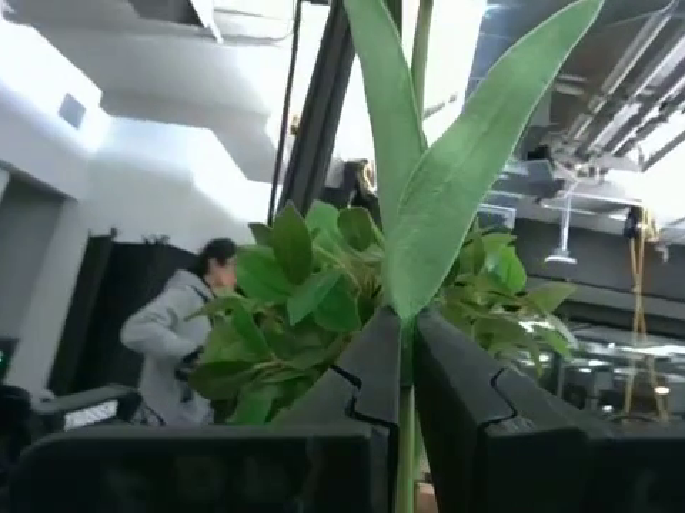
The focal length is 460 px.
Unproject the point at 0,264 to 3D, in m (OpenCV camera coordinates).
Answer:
(-2.667, 0.062, 3.771)

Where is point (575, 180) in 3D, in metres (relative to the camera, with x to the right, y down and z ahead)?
(1.796, -0.587, 3.449)

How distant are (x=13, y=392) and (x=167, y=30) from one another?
10.680 feet

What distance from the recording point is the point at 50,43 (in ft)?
11.864

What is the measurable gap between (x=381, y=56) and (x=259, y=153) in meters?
3.899

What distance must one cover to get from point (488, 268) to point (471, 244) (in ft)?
0.057

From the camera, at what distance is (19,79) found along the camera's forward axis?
370.1cm

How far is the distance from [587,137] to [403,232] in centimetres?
340.6

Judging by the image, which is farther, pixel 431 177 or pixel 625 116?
pixel 625 116

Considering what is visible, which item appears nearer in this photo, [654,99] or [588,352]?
[654,99]

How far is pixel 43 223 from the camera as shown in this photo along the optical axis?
3919mm

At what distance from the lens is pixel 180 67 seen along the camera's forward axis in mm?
3482

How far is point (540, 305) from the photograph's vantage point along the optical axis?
26.7 centimetres

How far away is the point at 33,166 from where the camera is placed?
3899 mm

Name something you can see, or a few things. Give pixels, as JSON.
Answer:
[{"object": "tulip stem", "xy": [407, 426]}]

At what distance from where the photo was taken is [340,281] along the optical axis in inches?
9.33

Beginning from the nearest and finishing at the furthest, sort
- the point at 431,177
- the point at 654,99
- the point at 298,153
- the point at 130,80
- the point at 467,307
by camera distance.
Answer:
the point at 431,177
the point at 467,307
the point at 298,153
the point at 654,99
the point at 130,80

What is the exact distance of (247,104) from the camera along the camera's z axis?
3.714 m
